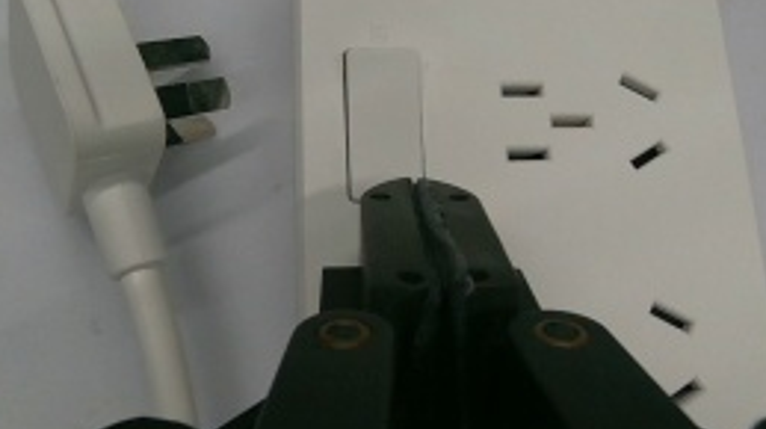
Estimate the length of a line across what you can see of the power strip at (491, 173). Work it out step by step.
Physical span: about 8.3 cm
Endpoints: (303, 173), (743, 173)
Span in pixels = 743 - 303 = 440 px
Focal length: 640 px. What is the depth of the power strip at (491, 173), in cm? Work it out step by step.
Distance from the camera = focal length * physical span / span in pixels = 640 * 8.3 / 440 = 12.1 cm
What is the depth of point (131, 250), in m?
0.112
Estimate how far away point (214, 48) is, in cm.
14.6
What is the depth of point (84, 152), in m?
0.105
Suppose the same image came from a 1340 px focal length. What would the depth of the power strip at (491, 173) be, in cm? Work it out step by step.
Distance from the camera = focal length * physical span / span in pixels = 1340 * 8.3 / 440 = 25.3 cm
